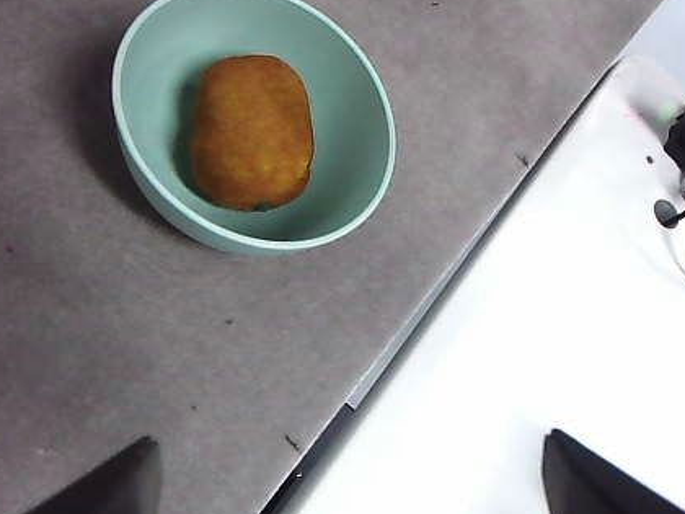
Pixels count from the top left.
What tool-frame translation puts the tip on the bowl near (x=147, y=113)? Measure in cm. Answer: left 9.3, up 2.3, forward 22.9
Specify the displacement of the fingertips to the golden fruit near (x=251, y=131), resolved along the gripper's left-right, up-down and forward-back axes. Measure in cm. Answer: left 4.4, up 2.0, forward 20.6
